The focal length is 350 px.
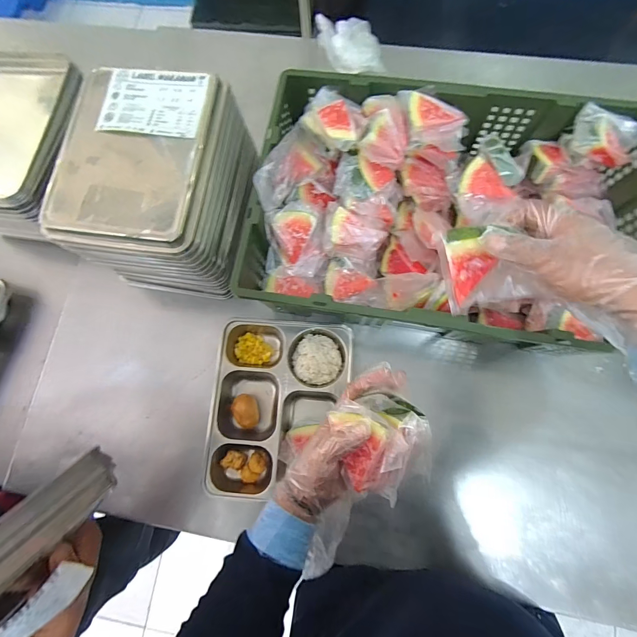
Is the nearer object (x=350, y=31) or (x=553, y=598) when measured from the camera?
(x=553, y=598)

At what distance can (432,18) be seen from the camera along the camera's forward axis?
1771 millimetres

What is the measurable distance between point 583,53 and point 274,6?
156.2 centimetres

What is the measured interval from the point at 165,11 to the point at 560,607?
8.768 ft

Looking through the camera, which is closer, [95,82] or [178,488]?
[95,82]

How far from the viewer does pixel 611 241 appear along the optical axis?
0.28m

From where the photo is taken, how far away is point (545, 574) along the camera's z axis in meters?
0.53

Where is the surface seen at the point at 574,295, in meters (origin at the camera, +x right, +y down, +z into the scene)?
(0.214, -0.019, 0.292)

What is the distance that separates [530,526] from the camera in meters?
0.54

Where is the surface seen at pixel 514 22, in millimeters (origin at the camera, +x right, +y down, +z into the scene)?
(976, -1474, 1736)

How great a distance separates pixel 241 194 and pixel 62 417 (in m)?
0.51

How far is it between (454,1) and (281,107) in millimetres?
1864

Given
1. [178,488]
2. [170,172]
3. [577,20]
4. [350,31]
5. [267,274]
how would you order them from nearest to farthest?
[170,172], [267,274], [178,488], [350,31], [577,20]

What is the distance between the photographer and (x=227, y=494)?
52.6 centimetres

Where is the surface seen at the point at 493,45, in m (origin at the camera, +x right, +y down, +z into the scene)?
(0.919, -1.430, 1.830)

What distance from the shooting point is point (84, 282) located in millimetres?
680

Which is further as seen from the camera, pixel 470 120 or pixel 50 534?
pixel 470 120

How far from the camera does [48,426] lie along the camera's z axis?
0.62 metres

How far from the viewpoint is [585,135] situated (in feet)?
1.65

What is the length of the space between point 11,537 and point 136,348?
0.42 m

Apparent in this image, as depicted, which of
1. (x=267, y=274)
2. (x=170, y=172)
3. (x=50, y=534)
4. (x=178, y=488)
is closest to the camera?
(x=50, y=534)

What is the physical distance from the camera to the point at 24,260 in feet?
2.38

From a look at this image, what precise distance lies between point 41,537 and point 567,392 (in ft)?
2.30
